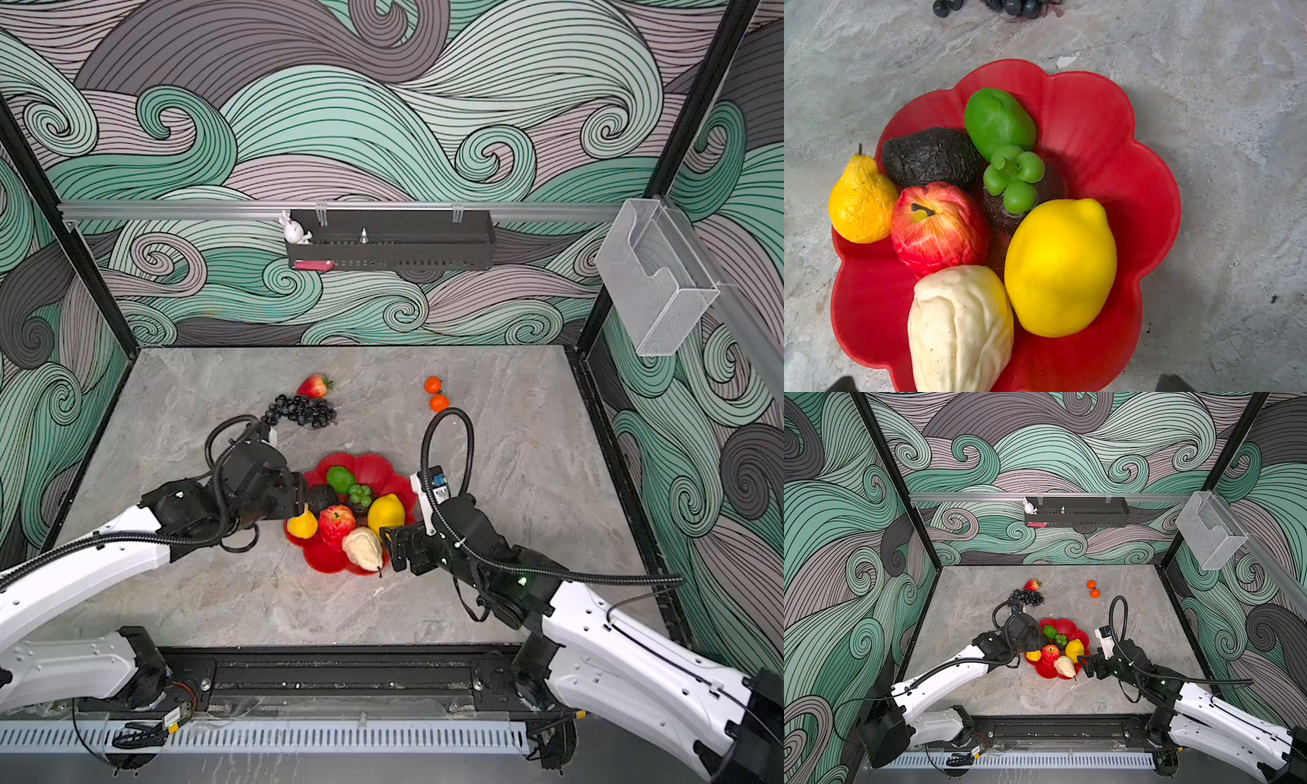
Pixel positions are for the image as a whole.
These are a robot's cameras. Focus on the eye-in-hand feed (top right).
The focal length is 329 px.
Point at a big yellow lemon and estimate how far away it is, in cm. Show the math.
Location: (1061, 267)
Opposite edges: (1003, 271), (1116, 265)
Apparent span = sqrt((1116 - 1003)**2 + (271 - 265)**2) = 113 px
Actual span ~ 6.5 cm
Depth = focal length * actual span / apparent span = 329 * 6.5 / 113 = 18.9 cm
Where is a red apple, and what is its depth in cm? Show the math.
Location: (937, 227)
Opposite edges: (890, 238), (985, 217)
Apparent span = sqrt((985 - 890)**2 + (238 - 217)**2) = 97 px
Actual span ~ 6.6 cm
Depth = focal length * actual span / apparent span = 329 * 6.6 / 97 = 22.4 cm
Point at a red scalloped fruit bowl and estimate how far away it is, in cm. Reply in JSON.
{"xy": [1096, 121], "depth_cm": 24.9}
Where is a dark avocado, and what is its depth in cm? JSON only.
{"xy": [929, 156], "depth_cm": 25.6}
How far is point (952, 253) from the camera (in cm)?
21.7
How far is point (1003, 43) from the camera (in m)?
0.367
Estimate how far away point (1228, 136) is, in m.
0.249
